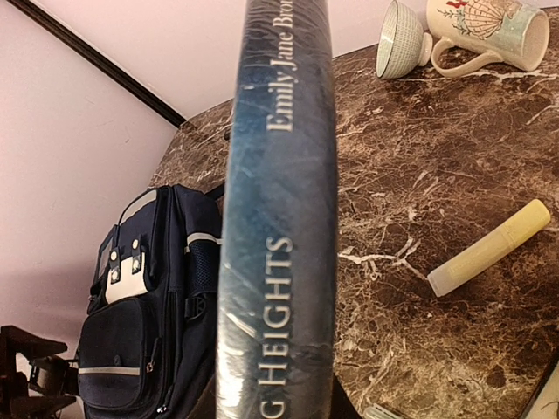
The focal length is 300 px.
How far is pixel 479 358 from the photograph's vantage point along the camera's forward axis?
0.555ft

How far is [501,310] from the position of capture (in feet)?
0.574

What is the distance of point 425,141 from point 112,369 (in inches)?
19.20

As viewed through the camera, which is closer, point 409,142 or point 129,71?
point 409,142

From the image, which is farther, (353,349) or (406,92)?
(406,92)

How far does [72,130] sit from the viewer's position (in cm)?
68.0

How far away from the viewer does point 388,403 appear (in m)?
0.197

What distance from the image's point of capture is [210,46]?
0.599 m

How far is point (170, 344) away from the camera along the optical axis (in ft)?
1.073

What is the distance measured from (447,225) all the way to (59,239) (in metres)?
0.825

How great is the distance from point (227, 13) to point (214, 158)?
302mm

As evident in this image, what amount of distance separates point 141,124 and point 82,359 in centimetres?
68.4

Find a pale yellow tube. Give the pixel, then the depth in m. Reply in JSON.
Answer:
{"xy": [489, 248], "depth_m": 0.192}

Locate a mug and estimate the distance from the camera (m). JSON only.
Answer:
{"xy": [489, 30], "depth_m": 0.223}

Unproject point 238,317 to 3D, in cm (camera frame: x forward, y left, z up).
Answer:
(5.4, 0.6, -2.0)

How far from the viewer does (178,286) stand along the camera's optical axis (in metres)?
0.366

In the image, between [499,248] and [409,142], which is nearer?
[499,248]

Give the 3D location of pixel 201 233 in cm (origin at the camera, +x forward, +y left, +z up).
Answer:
(39.2, 9.4, -3.1)

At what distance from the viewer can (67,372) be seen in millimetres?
442
